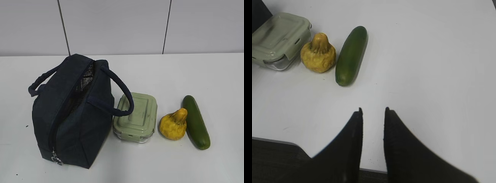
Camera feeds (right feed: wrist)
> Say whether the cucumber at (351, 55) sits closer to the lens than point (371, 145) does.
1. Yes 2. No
2.
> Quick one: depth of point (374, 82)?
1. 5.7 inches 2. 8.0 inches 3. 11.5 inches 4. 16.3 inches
4.
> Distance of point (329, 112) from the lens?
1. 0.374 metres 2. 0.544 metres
1.
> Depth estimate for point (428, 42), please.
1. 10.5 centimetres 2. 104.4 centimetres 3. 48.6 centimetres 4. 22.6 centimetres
3.
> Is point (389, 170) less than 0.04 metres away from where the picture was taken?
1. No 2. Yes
1.
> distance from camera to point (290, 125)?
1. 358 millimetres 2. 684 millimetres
1.
